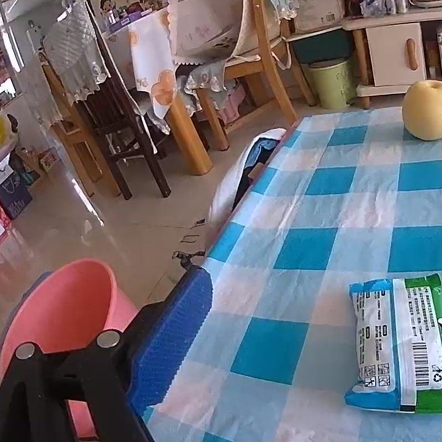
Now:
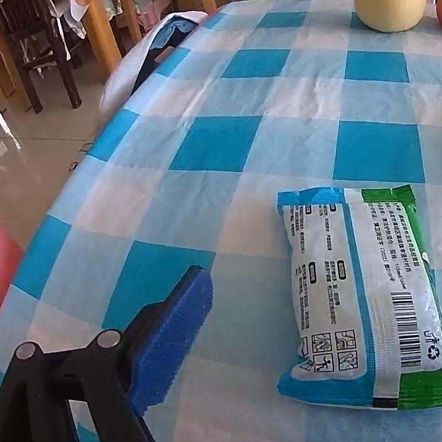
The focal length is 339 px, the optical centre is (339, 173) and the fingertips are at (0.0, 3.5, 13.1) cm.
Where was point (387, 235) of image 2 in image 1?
[416, 308]
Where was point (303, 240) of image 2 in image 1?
[363, 314]
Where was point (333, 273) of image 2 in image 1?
[379, 332]
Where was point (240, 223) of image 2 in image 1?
[325, 305]
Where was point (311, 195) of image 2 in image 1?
[371, 285]
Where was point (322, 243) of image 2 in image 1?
[375, 315]
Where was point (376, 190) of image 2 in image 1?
[415, 278]
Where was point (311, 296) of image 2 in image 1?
[366, 346]
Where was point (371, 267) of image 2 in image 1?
[403, 328]
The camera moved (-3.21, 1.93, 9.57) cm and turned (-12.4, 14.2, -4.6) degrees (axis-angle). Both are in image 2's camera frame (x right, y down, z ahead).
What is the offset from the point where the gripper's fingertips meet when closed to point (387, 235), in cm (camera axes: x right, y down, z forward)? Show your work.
Match in image 1: (416, 308)
Lens distortion: too large to triangulate
Estimated depth ~ 15.3 cm
Right of the camera = (x - centre x) * depth / focal length = (387 - 339) * 15.3 / 339 = 2.2 cm
Down from the camera = (y - centre y) * depth / focal length = (235 - 173) * 15.3 / 339 = 2.8 cm
From the fingertips = (right, down, depth) - fingertips = (2.2, 2.8, 15.3) - (0.0, 3.5, 13.1) = (2.2, -0.7, 2.2) cm
Between the fingers? no
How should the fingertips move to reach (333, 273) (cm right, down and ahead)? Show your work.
Match in image 1: (379, 332)
Lens distortion: too large to triangulate
Estimated depth ~ 13.3 cm
Right of the camera = (x - centre x) * depth / focal length = (333 - 339) * 13.3 / 339 = -0.2 cm
Down from the camera = (y - centre y) * depth / focal length = (273 - 173) * 13.3 / 339 = 3.9 cm
From the fingertips = (right, down, depth) - fingertips = (-0.2, 3.9, 13.3) - (0.0, 3.5, 13.1) = (-0.2, 0.4, 0.2) cm
Between the fingers? yes
